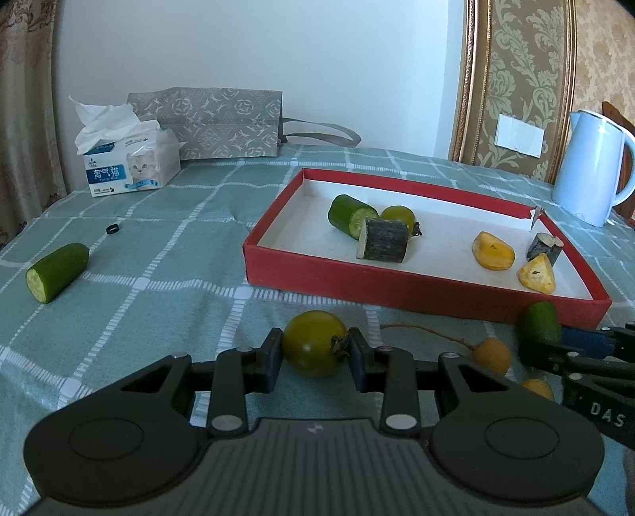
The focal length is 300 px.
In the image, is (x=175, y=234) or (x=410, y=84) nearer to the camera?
(x=175, y=234)

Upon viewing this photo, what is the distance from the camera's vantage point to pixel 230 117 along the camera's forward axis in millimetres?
441

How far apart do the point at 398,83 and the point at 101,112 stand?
0.674 metres

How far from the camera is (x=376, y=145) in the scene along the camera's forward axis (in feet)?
2.440

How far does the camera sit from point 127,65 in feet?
1.922

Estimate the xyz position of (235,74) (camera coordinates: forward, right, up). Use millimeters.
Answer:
(637, -208, 491)

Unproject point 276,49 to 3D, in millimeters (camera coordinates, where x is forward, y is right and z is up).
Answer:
(602, -98, 542)

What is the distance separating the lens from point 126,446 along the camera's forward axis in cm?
4.5

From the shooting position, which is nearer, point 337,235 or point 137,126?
point 337,235

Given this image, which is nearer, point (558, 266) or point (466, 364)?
point (466, 364)

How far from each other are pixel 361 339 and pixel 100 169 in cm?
42.5

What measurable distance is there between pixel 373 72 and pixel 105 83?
78.7 cm

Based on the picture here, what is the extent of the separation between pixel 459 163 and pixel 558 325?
21.78 inches

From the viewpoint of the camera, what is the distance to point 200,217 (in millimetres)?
297

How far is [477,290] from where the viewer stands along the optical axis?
0.567ft

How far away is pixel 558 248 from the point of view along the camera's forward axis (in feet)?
0.747

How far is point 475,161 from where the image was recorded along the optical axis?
2.185 ft

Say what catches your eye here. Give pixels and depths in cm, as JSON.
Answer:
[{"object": "green tomato", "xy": [314, 343], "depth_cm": 12.8}]
